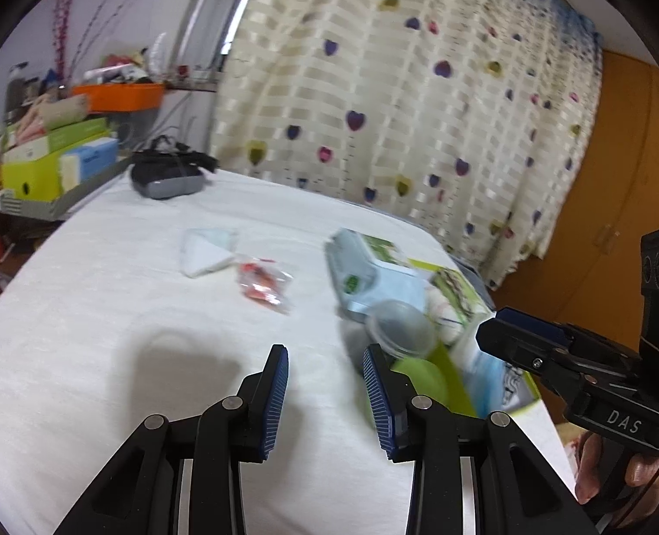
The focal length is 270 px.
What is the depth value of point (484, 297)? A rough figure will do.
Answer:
Somewhere near 76 cm.
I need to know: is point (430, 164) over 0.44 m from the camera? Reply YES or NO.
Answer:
YES
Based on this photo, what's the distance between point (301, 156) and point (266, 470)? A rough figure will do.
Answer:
73 cm
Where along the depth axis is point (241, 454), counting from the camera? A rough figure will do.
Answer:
Depth: 6 cm.
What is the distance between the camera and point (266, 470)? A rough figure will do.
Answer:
Roughly 14 cm from the viewpoint.
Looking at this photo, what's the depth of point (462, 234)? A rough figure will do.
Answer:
Depth: 95 cm.
